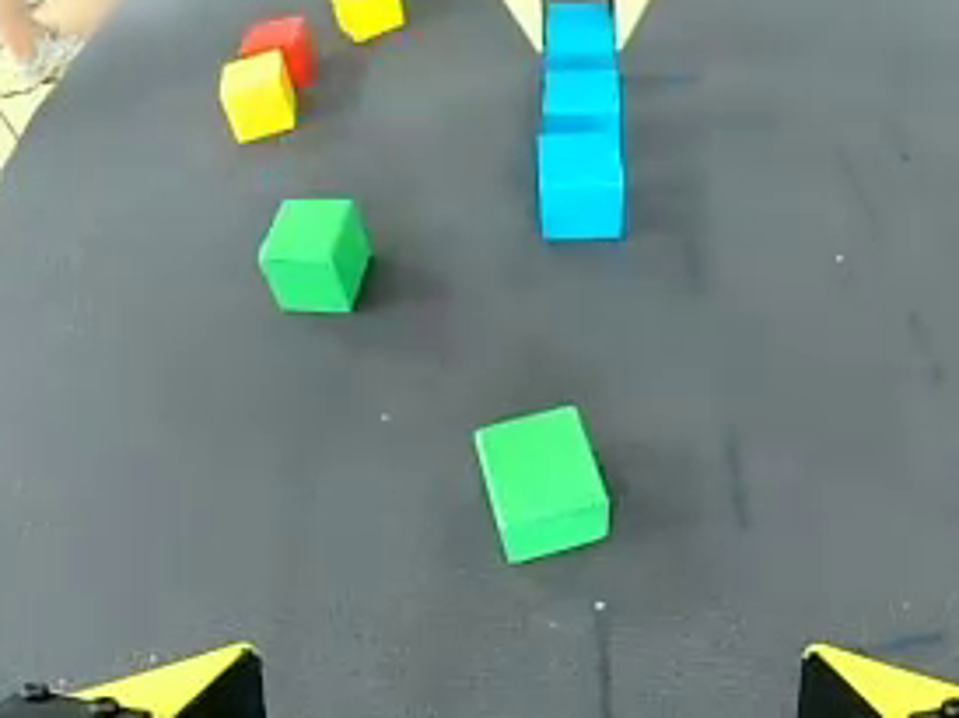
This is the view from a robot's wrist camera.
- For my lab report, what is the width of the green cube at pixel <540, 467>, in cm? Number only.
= 2.9
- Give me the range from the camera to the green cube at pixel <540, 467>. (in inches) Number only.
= 7.7
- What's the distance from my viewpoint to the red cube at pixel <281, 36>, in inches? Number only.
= 12.8
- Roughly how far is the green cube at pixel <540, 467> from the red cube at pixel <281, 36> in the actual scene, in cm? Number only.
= 27.5
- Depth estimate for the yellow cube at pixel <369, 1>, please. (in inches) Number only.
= 13.9
